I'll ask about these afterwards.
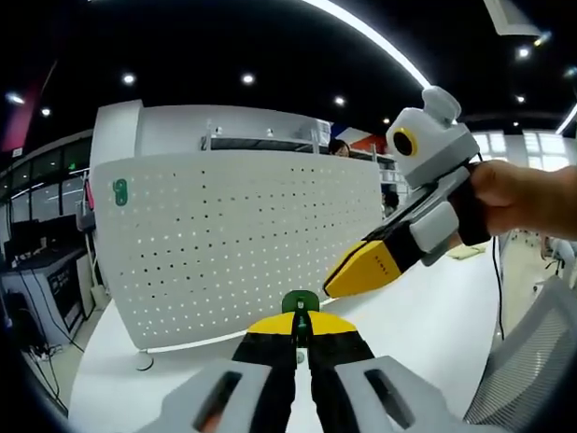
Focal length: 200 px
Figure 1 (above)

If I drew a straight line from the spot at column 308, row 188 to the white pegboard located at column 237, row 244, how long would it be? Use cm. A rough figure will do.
19 centimetres
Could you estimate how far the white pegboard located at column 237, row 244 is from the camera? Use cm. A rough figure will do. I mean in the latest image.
35 centimetres
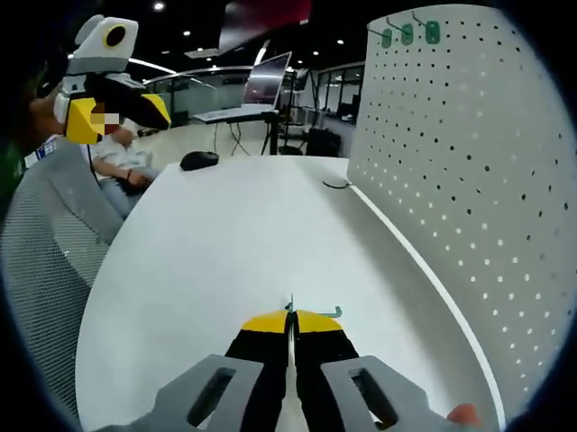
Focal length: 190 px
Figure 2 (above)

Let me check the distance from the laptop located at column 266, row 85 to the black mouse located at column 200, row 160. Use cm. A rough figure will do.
45 centimetres
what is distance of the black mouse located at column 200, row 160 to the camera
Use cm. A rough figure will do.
39 centimetres
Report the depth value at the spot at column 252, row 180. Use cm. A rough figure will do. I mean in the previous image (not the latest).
36 centimetres
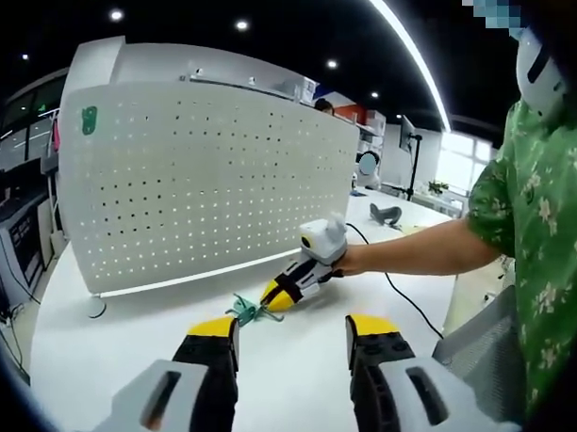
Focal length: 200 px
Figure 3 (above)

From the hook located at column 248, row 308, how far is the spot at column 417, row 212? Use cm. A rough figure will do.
144 centimetres
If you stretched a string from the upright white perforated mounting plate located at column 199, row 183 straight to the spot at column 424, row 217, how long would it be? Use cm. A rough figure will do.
141 centimetres
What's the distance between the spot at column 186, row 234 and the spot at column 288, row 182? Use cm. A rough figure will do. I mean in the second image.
22 centimetres
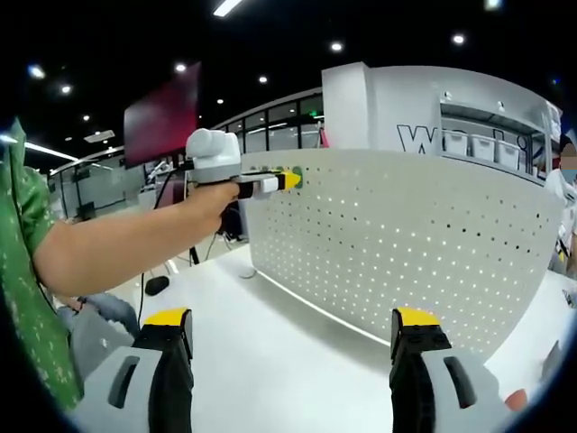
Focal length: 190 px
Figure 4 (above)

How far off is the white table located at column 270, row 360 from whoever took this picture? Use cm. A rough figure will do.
31 centimetres
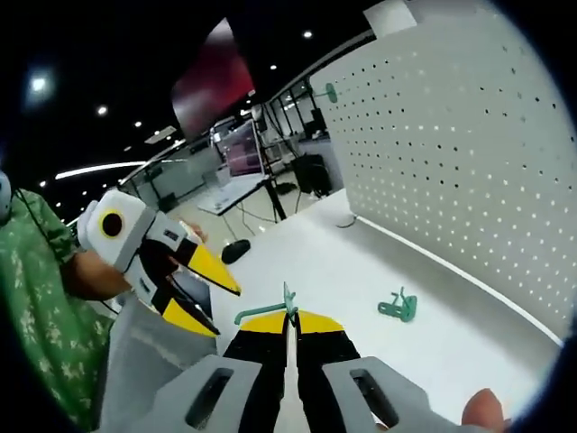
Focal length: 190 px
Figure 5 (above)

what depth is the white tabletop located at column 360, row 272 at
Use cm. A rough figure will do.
33 centimetres
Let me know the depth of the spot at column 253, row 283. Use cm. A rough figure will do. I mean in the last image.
41 centimetres
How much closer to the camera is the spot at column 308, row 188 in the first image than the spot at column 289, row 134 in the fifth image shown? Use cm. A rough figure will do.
475 centimetres
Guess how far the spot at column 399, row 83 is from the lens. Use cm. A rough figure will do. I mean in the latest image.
18 centimetres
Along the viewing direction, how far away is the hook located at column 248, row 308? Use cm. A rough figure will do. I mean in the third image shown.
30 centimetres
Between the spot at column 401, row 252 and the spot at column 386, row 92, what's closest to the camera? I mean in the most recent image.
the spot at column 386, row 92
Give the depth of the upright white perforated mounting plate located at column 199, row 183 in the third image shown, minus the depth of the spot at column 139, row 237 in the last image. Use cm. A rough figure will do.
17 centimetres
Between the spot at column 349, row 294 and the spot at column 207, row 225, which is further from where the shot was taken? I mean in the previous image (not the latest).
the spot at column 349, row 294
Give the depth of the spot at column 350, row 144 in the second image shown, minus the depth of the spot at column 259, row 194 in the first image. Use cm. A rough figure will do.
173 centimetres
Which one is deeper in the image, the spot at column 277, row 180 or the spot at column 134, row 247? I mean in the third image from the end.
the spot at column 277, row 180
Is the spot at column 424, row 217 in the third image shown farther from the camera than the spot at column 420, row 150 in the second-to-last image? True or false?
false
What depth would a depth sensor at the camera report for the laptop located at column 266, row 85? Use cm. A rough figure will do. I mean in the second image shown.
59 centimetres
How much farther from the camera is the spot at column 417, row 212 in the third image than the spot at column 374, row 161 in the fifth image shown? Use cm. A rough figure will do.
95 centimetres
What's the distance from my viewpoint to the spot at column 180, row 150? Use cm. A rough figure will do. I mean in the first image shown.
233 centimetres
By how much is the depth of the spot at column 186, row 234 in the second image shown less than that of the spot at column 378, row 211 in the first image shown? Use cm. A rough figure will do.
34 centimetres
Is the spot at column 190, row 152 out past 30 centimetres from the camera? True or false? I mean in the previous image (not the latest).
false
